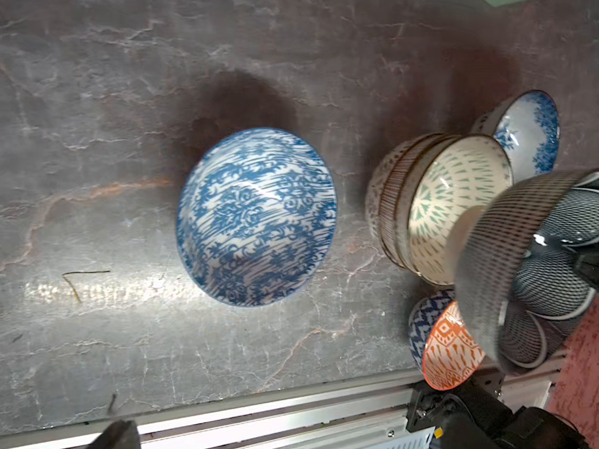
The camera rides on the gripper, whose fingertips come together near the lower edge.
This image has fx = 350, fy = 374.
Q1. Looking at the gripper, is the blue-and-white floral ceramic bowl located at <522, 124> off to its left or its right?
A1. Right.

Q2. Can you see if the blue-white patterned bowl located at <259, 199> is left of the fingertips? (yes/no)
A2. Yes.

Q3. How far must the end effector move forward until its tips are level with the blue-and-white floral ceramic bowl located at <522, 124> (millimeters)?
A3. Around 328 millimeters.

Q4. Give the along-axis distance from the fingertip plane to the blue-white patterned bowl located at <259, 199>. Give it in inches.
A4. Around 8.0 inches.

